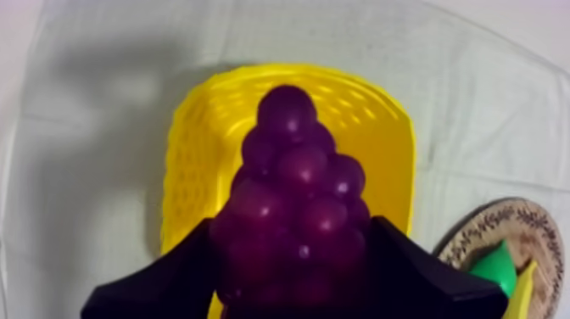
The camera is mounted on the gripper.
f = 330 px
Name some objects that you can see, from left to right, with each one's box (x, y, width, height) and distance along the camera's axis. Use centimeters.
- yellow plastic basket: [162, 64, 253, 189], 29.4 cm
- brown patterned plate: [435, 199, 129, 120], 37.6 cm
- green plastic object: [469, 240, 48, 58], 32.2 cm
- yellow banana: [503, 260, 35, 59], 34.4 cm

